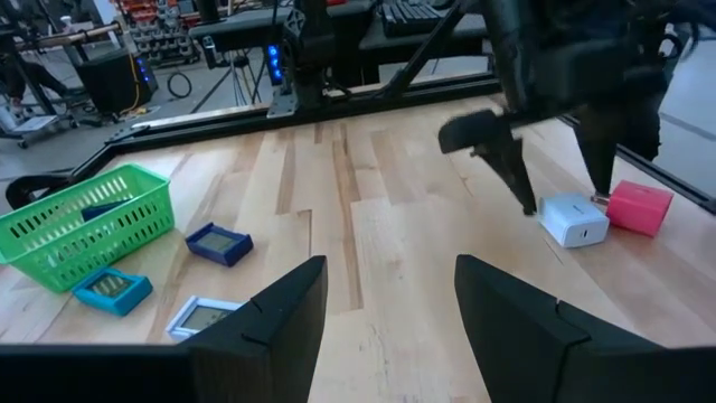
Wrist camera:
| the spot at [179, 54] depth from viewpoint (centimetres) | 484 |
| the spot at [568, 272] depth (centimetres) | 28 |
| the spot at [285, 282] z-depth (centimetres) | 8 |
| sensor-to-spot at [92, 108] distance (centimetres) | 381 |
